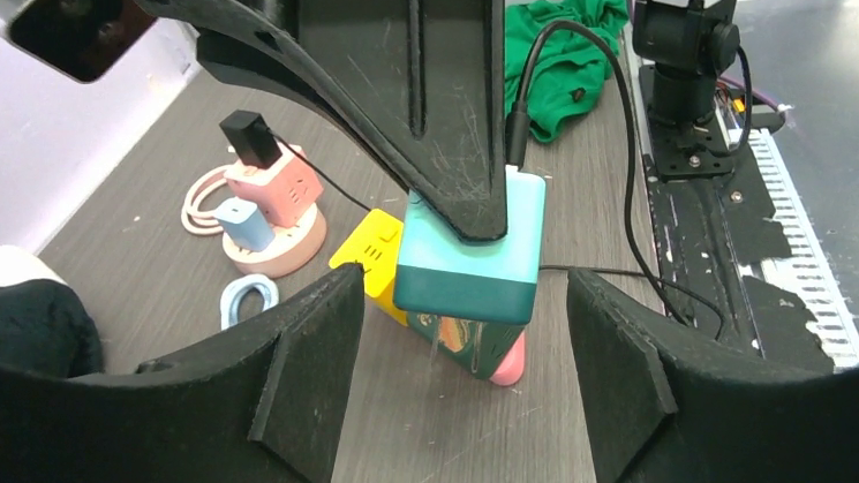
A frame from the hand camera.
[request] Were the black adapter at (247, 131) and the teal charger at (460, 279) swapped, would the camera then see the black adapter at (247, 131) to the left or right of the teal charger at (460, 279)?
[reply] right
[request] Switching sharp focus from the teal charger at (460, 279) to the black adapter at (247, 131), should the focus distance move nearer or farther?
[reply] farther
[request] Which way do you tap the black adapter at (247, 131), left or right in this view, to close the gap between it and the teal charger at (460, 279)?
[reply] right
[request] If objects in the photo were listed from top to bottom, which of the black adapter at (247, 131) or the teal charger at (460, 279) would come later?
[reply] the teal charger
